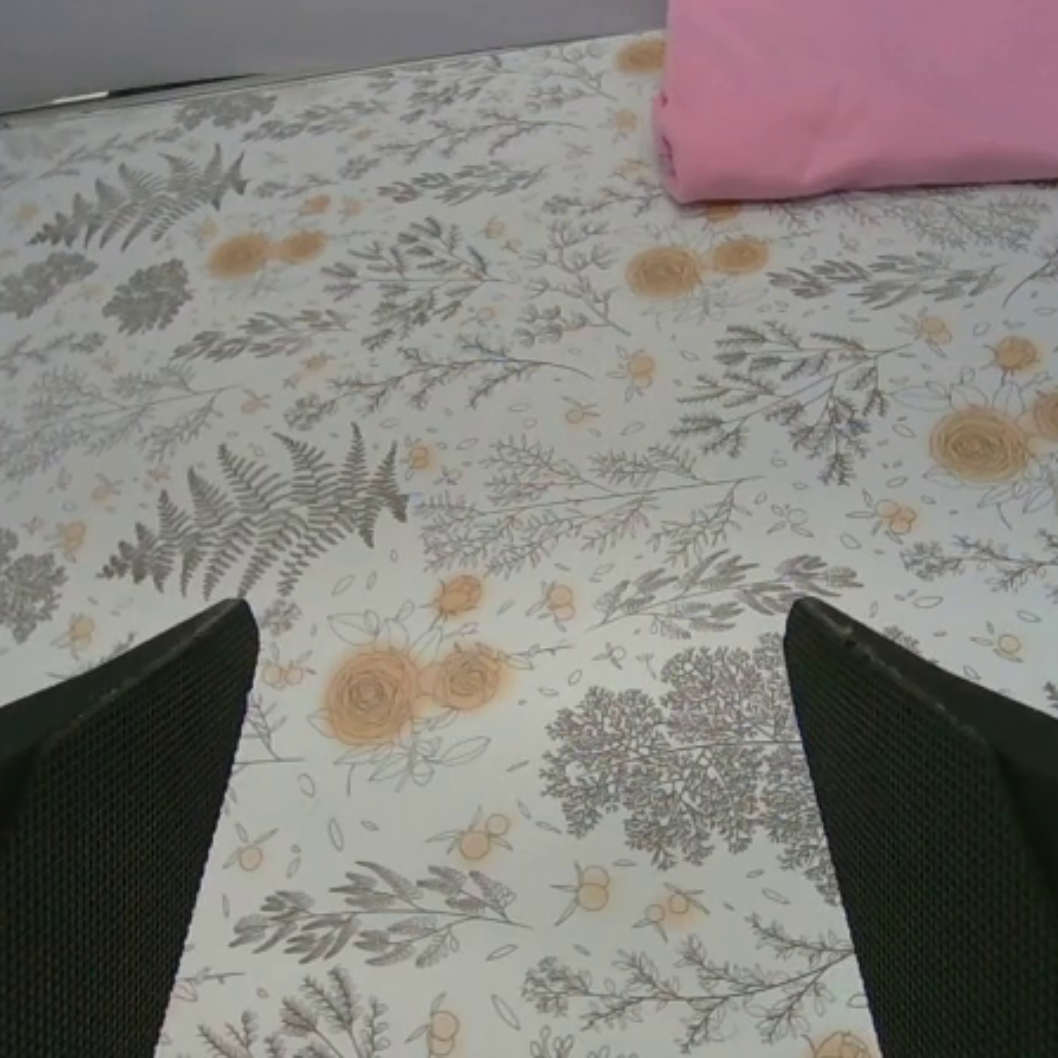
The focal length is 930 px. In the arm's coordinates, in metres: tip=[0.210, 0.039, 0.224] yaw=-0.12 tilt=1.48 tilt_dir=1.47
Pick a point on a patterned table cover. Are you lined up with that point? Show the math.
Patterned table cover: pixel (375, 353)
Where the gripper would land if it went straight down: (644, 901)
Offset right in the picture ≈ -0.126 m
Offset up in the picture ≈ 0.279 m
Picture right, in the arm's axes = (cos(yaw), sin(yaw)) = (cos(-0.12), sin(-0.12)) = (0.993, -0.120)
Picture up, in the arm's axes = (-sin(yaw), cos(yaw)) = (0.120, 0.993)
Move = offset right · picture right + offset up · picture up = -0.126 · (0.993, -0.120) + 0.279 · (0.120, 0.993) = (-0.092, 0.292) m
Target = tip + move = (0.210, 0.039) + (-0.092, 0.292) = (0.118, 0.331) m
Length of the move = √((-0.092)² + 0.292²) = 0.306 m
Lined up (within 0.02 m)? 0.306 ≥ 0.02, so no
